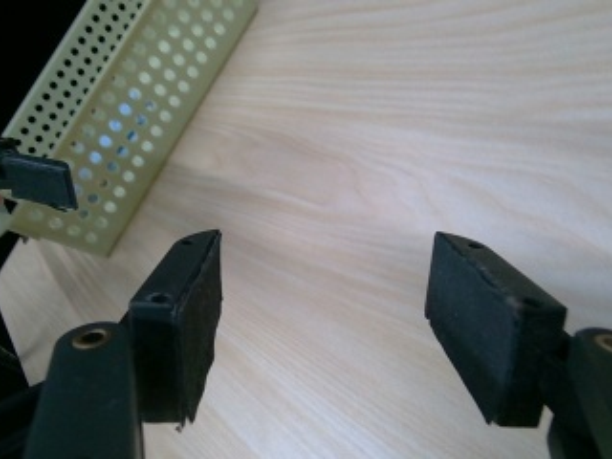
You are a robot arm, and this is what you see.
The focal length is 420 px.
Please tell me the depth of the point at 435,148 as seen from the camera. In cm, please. The depth is 20.0 centimeters.
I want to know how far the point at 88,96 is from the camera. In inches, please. Estimated at 11.8 inches.
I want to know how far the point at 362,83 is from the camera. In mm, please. I'd say 247 millimeters.
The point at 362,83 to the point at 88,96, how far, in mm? roughly 202 millimeters
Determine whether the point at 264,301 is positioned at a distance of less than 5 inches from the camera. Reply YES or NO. NO
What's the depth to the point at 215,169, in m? Around 0.307 meters.
